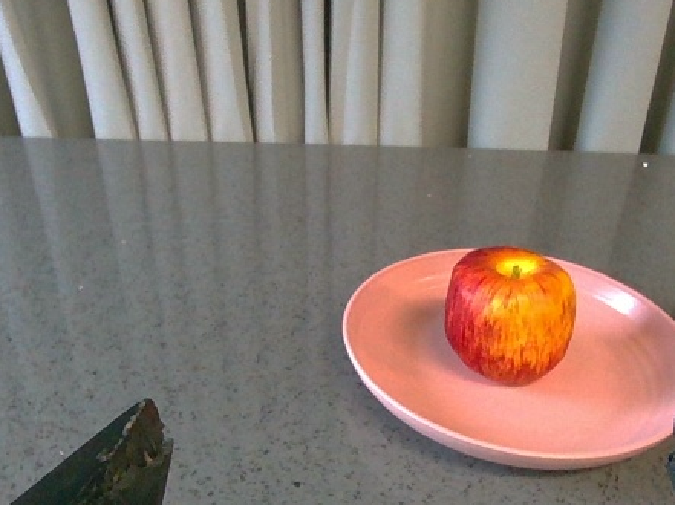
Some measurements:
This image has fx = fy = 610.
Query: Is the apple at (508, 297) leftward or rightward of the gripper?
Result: right
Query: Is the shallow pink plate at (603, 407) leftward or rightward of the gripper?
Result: right
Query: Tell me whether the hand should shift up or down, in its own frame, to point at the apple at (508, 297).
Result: down
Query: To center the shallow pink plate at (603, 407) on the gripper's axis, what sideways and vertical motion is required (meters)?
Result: right by 0.125 meters / down by 0.152 meters
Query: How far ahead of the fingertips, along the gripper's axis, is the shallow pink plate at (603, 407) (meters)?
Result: roughly 0.169 meters
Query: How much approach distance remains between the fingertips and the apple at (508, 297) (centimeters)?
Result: roughly 18.4 centimeters
